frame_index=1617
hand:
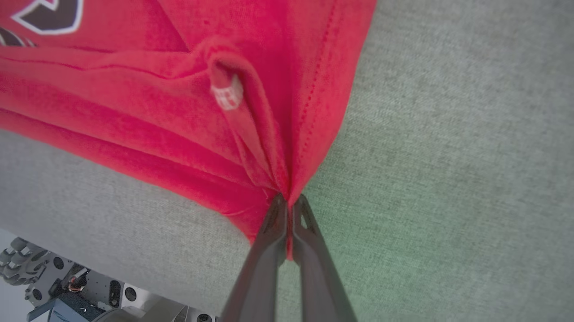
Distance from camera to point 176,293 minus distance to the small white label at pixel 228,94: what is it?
4.8 centimetres
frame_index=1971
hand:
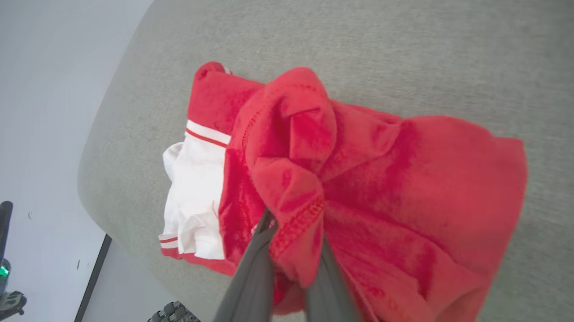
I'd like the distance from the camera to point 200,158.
18.9 centimetres
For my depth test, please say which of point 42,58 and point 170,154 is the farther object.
point 42,58
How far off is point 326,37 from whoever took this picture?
20.3 centimetres
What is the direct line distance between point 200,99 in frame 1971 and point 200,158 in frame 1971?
5.0 centimetres
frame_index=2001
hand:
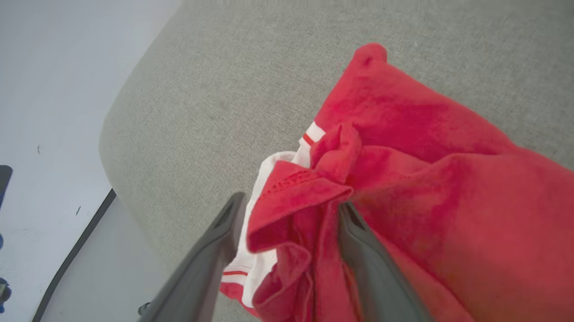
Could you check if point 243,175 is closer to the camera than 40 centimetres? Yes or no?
yes
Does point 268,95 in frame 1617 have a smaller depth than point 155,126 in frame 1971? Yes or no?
yes
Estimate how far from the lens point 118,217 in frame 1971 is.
31.8 centimetres
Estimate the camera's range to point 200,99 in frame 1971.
18.6 centimetres
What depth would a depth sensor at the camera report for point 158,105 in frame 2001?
30.2 centimetres
